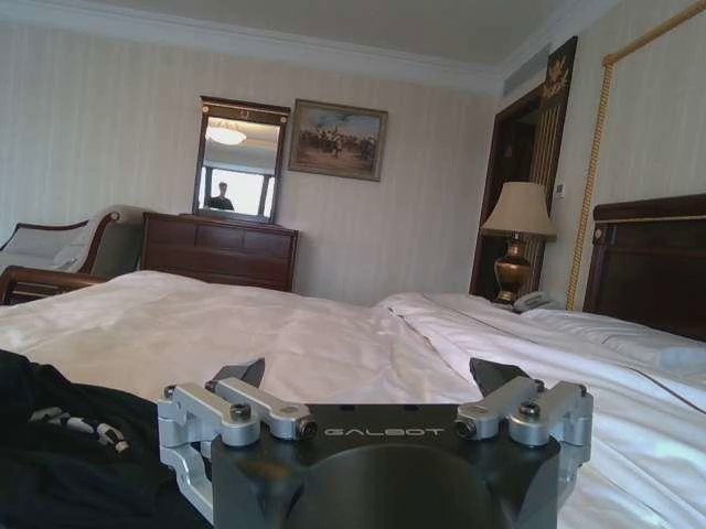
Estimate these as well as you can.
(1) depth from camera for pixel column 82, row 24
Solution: 348.4 centimeters.
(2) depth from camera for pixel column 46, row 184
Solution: 357.7 centimeters.
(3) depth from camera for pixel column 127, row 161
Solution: 360.1 centimeters.
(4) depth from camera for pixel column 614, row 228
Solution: 196.4 centimeters.
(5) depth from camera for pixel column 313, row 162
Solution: 369.7 centimeters.
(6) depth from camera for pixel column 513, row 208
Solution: 245.2 centimeters.
